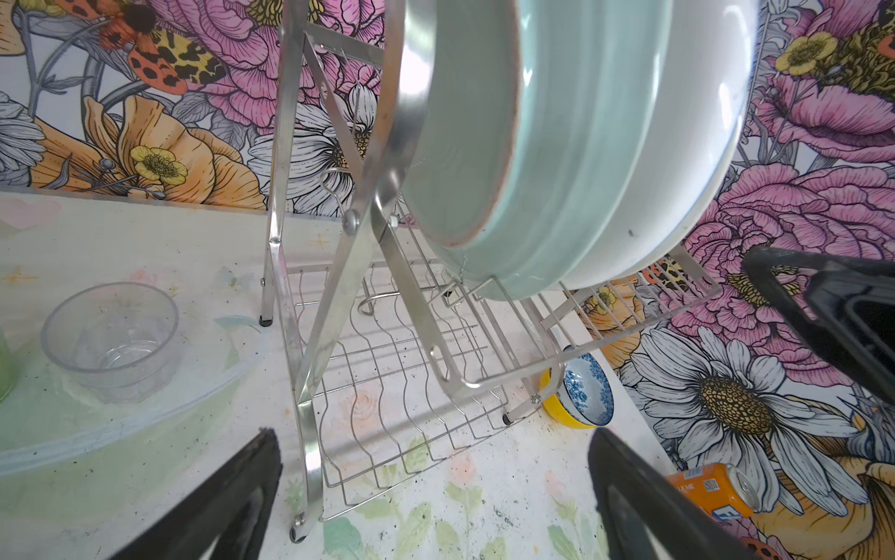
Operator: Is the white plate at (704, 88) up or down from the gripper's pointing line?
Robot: up
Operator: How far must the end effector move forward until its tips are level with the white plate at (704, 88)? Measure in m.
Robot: about 0.063 metres
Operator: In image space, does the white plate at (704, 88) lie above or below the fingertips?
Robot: above
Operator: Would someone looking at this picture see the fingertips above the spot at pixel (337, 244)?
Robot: no
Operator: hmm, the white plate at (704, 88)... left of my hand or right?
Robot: right
